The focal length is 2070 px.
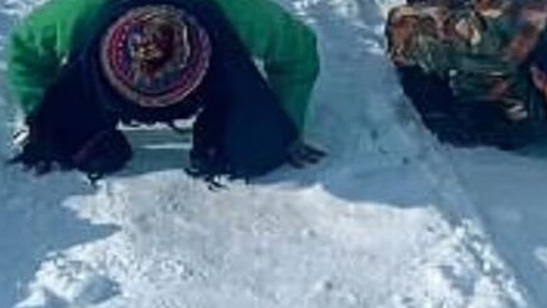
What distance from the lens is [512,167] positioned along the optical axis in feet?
18.7

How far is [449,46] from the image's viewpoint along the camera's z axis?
225 inches

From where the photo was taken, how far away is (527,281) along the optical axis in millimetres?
5131

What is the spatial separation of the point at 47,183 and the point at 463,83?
3.85ft

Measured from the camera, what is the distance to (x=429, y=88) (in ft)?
19.2

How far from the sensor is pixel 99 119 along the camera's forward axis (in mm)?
5562

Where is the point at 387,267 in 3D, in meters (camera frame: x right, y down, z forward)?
(0.28, 0.28, 5.16)

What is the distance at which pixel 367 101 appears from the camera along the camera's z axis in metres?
5.98

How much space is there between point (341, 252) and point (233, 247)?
279 millimetres

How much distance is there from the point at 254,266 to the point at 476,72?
3.03 feet

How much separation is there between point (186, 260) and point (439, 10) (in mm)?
1128

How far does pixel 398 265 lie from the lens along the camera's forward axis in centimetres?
517

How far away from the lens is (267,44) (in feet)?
18.4

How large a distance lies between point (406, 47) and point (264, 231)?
83 cm

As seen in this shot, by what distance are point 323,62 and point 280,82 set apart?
61cm

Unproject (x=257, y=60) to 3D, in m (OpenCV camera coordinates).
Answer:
(-0.04, -0.26, 5.66)

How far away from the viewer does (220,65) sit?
5474mm

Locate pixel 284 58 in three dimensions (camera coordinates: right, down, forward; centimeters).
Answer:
(3, -26, 561)
